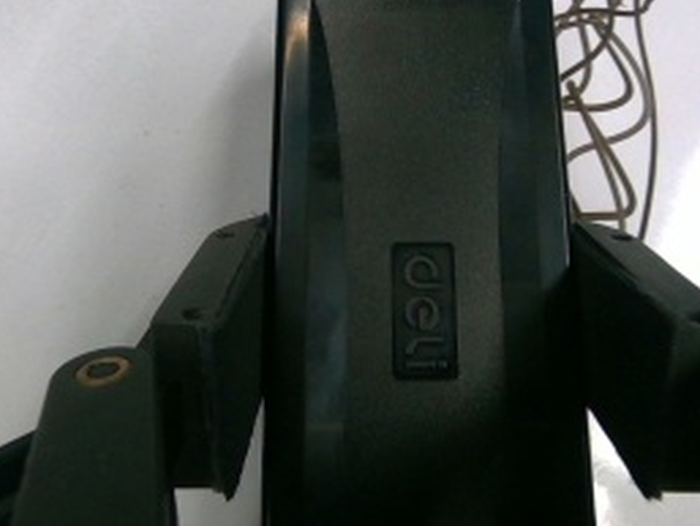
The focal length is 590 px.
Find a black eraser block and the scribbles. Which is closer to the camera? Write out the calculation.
Black eraser block: pixel (420, 238), depth: about 8.1 cm
Scribbles: pixel (603, 64), depth: about 13.3 cm
Depths: 8.1 < 13.3
Closer to the camera: black eraser block
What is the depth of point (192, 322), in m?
0.064
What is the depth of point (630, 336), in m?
0.071
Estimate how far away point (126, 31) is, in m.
0.139
